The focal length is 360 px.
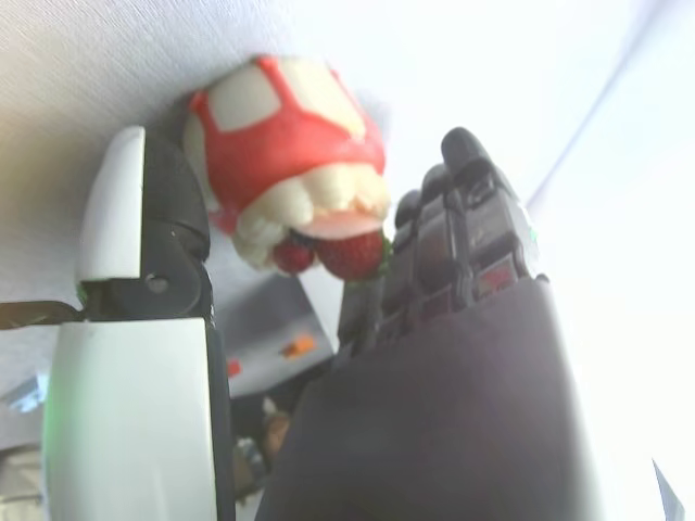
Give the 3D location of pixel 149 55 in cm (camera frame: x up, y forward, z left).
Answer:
(6.0, 9.5, 6.0)

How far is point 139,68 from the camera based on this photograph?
9.7 cm

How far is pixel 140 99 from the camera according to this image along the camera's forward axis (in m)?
0.105

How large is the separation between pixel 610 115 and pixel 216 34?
30.1cm

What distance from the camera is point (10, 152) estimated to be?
0.321ft

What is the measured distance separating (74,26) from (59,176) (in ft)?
0.166

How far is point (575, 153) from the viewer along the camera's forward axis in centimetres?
33.4

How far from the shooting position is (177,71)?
0.103 metres

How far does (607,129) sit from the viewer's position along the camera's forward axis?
11.44 inches

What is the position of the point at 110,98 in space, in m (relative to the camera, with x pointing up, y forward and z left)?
(0.051, 0.100, 0.074)

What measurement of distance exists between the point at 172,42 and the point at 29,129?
0.151 ft

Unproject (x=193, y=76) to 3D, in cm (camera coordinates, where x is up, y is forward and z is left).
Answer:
(6.0, 10.6, 5.3)

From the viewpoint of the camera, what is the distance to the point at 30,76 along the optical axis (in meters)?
0.085

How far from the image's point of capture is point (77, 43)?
0.085 meters

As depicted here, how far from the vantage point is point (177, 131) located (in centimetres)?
12.0

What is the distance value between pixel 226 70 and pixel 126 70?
27 millimetres
